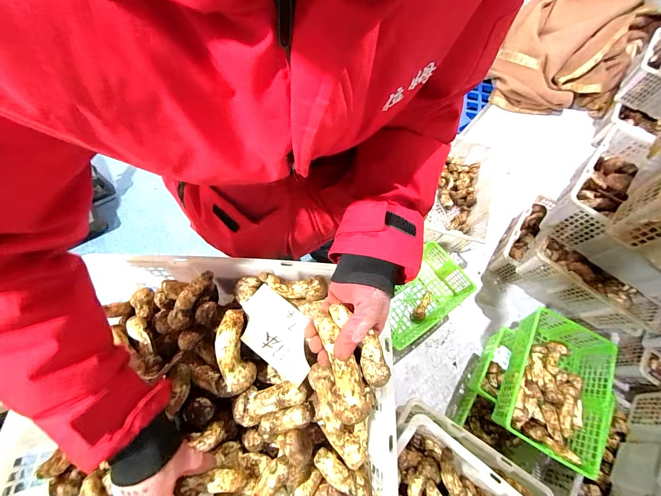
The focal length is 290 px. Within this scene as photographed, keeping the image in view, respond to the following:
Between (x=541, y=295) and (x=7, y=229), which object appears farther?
(x=541, y=295)

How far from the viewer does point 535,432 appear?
0.696 metres

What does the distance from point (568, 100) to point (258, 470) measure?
2.077m

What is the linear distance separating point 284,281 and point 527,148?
165.4 centimetres

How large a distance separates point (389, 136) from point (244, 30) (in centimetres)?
22.8

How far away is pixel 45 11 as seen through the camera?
12.9cm

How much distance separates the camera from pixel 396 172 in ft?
1.109

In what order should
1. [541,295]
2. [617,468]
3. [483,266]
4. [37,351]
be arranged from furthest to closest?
[483,266]
[541,295]
[617,468]
[37,351]

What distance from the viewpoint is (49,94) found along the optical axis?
0.157m

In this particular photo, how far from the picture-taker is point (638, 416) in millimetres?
794

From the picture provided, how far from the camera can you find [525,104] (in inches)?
56.87

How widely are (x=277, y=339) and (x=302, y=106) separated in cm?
34.3

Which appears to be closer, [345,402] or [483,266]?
[345,402]

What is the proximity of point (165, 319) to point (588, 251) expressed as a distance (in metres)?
1.052

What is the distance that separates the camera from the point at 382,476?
0.360 metres

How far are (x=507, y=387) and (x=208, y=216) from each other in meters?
0.843

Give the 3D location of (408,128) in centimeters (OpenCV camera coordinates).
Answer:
(9.2, -14.1, 34.3)

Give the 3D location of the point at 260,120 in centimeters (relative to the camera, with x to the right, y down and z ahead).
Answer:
(-4.4, -8.1, 18.5)

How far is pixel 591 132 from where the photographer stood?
151.6 centimetres

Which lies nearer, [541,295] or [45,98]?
[45,98]

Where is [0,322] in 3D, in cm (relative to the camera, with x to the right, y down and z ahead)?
(-28.0, 6.3, 24.7)

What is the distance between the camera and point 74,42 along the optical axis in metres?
0.139

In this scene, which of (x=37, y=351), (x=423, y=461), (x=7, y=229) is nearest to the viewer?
(x=7, y=229)
